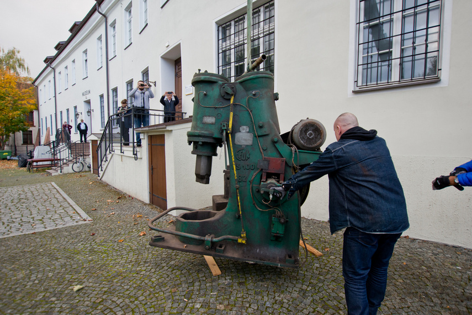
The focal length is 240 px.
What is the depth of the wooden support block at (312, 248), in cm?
347.5
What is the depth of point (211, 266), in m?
3.10
